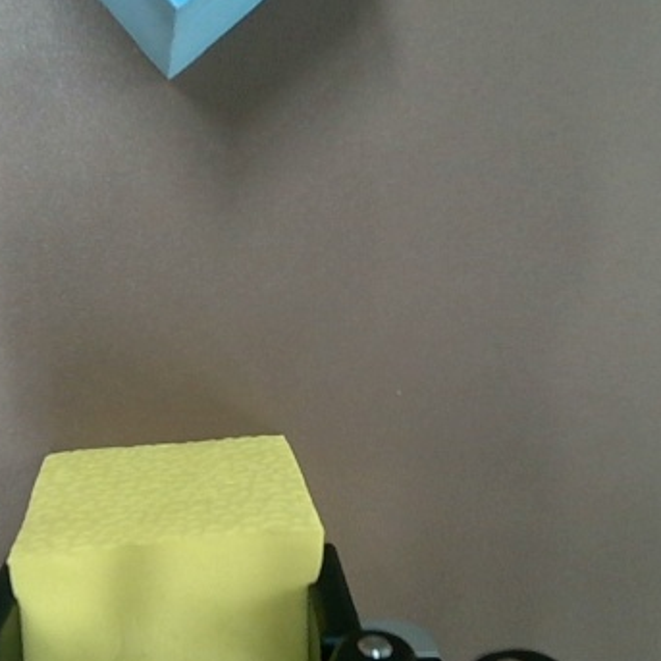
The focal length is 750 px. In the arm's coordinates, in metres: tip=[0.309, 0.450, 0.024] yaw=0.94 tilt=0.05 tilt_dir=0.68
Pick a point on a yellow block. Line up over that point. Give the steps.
Yellow block: at (166, 604)
Going straight down, the gripper lands at: (173, 578)
Offset right in the picture ≈ -0.001 m
Offset up in the picture ≈ 0.013 m, ignoring height (the point only appears below the landing spot because of the viewpoint)
Picture right, in the arm's axes = (cos(yaw), sin(yaw)) = (cos(0.94), sin(0.94)) = (0.590, 0.808)
Picture up, in the arm's axes = (-sin(yaw), cos(yaw)) = (-0.808, 0.590)
Move = offset right · picture right + offset up · picture up = -0.001 · (0.590, 0.808) + 0.013 · (-0.808, 0.590) = (-0.011, 0.007) m
Goal = tip + move = (0.309, 0.450) + (-0.011, 0.007) = (0.298, 0.457) m
Distance to move = √((-0.011)² + 0.007²) = 0.013 m
Lined up before moving (within 0.02 m)? 0.013 < 0.02, so yes
